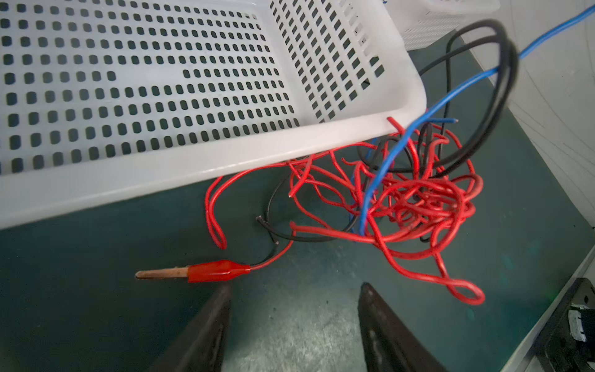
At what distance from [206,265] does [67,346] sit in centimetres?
8.0

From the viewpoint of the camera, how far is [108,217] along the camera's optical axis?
0.477ft

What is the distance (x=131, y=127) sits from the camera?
164mm

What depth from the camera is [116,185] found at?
0.07m

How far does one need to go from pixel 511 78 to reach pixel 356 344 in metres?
0.20

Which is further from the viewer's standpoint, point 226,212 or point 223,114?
point 223,114

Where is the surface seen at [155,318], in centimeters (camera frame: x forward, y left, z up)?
(13.6, 9.1, -8.5)

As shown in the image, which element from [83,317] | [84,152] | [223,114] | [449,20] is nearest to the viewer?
[83,317]

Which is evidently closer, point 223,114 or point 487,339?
point 223,114

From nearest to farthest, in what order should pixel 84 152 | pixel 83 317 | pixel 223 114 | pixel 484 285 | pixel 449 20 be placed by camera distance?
pixel 83 317, pixel 84 152, pixel 223 114, pixel 484 285, pixel 449 20

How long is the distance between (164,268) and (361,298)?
13.3cm

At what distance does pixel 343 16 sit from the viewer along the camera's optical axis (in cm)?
18.8

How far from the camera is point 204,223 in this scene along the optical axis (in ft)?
0.55

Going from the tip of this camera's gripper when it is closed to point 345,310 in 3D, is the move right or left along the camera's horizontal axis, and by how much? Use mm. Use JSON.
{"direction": "right", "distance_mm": 47}

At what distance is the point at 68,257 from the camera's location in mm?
131

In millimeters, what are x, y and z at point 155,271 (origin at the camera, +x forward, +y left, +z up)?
(145, 96, -60)

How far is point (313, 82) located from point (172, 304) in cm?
22.1

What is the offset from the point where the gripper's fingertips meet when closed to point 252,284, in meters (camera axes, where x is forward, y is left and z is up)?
(0.069, 0.031, -0.026)

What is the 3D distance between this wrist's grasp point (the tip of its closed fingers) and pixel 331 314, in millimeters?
106

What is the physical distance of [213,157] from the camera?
80 millimetres

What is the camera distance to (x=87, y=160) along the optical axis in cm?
14.6

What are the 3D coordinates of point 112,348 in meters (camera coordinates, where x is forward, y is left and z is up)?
(0.125, 0.109, -0.095)

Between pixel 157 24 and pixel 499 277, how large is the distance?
48.2 centimetres

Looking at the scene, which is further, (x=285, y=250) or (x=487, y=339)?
(x=487, y=339)

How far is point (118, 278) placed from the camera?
0.14 m

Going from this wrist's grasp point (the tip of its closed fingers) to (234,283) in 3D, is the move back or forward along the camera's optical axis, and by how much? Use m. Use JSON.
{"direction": "forward", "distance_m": 0.065}

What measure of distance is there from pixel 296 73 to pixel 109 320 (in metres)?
0.25
